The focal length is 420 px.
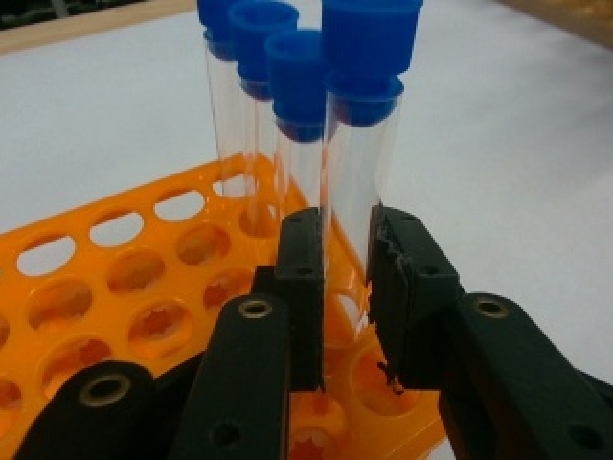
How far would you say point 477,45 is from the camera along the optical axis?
34.5cm

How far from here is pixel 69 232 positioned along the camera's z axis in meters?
0.140

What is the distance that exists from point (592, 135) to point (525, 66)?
0.089 metres

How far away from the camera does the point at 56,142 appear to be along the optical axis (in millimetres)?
248

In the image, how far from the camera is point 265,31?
7.8cm

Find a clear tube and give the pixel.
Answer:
[359,183]

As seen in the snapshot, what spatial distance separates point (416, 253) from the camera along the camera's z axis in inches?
3.19

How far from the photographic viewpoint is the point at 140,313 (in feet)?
0.397

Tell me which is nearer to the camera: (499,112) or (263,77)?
(263,77)

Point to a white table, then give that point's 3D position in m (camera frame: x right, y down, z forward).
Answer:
[575, 173], at (0.157, -0.033, 0.240)

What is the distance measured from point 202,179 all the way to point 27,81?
0.224 m

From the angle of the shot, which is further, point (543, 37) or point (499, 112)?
point (543, 37)

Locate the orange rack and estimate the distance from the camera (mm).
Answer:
(96, 317), 119 mm

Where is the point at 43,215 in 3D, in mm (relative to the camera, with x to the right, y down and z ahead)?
(-133, -7, 210)

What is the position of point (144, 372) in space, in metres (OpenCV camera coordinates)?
(-0.024, 0.021, 0.062)

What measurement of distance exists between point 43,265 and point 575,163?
0.960 feet

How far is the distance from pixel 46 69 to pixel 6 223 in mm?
156

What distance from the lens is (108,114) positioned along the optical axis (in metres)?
0.269

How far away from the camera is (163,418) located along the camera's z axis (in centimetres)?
6.4

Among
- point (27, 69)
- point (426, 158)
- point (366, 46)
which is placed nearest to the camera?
point (366, 46)
